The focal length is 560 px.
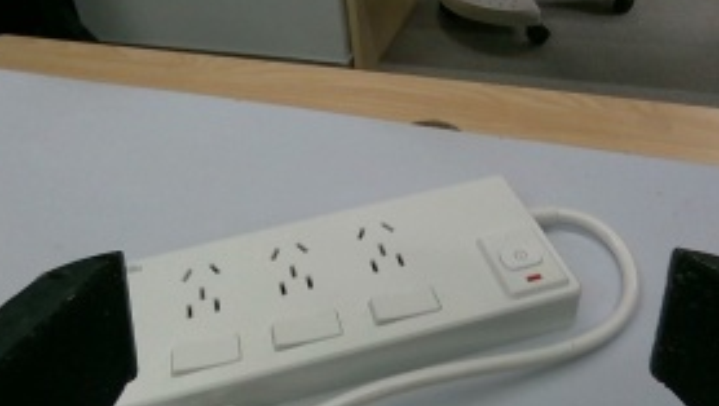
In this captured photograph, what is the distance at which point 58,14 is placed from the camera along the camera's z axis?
4.707 feet

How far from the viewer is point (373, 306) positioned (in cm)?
24.4

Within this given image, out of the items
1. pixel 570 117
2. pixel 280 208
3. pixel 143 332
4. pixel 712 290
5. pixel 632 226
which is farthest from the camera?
pixel 570 117

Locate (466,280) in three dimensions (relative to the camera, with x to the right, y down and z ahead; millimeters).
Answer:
(48, 35, 252)

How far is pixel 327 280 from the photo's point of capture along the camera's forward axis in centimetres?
26.0

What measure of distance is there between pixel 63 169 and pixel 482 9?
1540 mm

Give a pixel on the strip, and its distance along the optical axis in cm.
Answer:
[353, 290], 25.4 cm

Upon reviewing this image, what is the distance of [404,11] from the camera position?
73.71 inches

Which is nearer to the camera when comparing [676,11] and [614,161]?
[614,161]

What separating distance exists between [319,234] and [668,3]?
1970 mm

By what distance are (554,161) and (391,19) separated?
1.516m

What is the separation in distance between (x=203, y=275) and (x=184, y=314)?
24 mm

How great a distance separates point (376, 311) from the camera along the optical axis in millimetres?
241

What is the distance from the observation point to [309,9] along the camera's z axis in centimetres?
152.8

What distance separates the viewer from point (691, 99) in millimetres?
1450

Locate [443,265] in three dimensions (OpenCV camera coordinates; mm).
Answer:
(39, 29, 261)

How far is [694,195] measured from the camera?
0.314m

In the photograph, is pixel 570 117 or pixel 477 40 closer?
pixel 570 117
